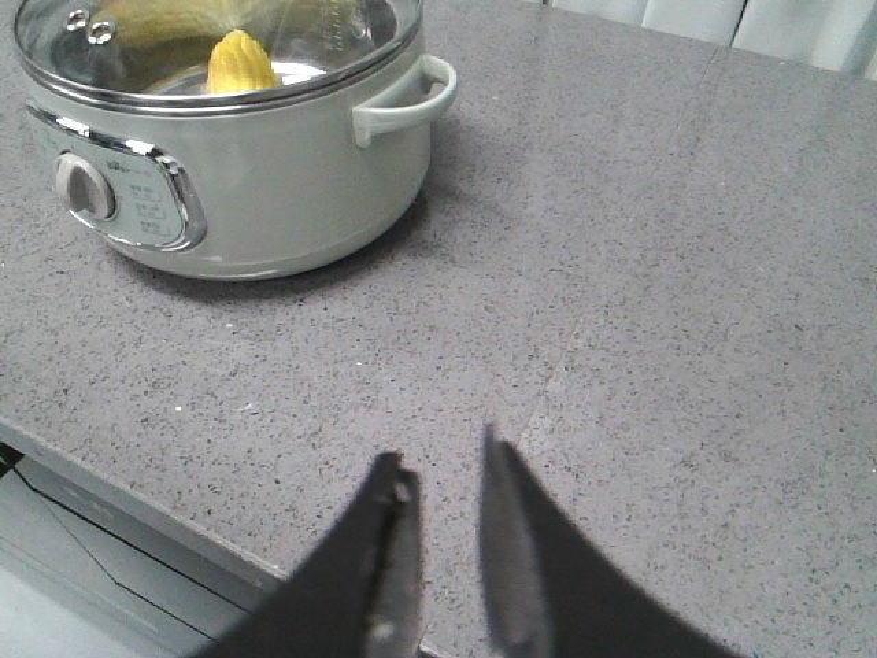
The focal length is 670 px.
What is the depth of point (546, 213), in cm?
49.5
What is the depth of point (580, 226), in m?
0.486
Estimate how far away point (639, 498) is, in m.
0.345
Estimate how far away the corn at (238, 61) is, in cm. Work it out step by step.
True span ≈ 4.0 cm
Endpoints: (210, 61), (270, 61)
Apparent span = 270 - 210 = 60 px
Depth = focal length * true span / apparent span = 670 * 4.0 / 60 = 44.7 cm
